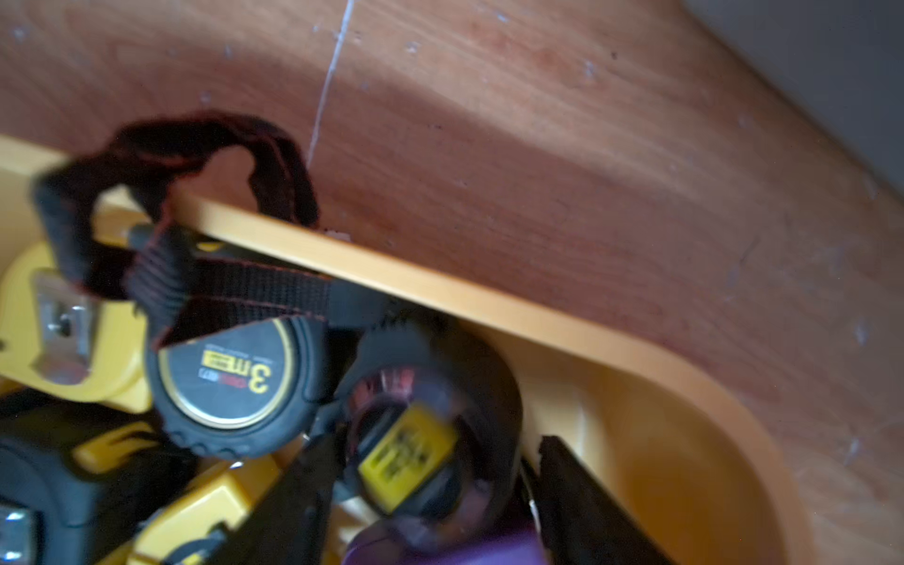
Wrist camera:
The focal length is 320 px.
1. Figure out the distance from the fingertips to the round black tape measure near (240, 391).
(a) 1.5 in
(b) 2.7 in
(c) 4.8 in
(d) 0.8 in
b
